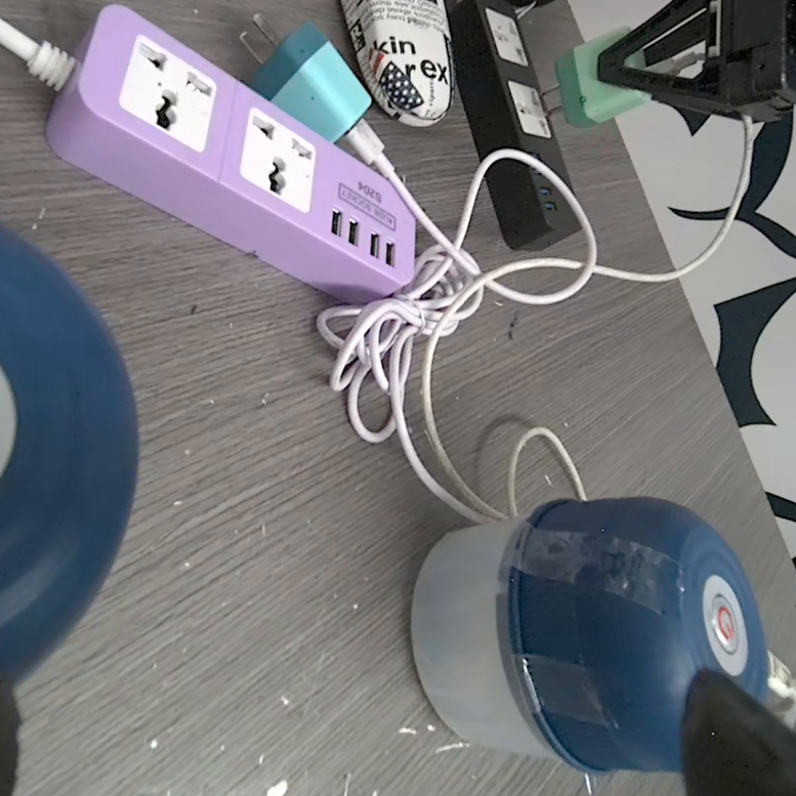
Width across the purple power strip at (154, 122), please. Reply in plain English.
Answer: About 56 mm across.
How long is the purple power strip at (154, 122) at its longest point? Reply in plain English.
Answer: Around 158 mm long.
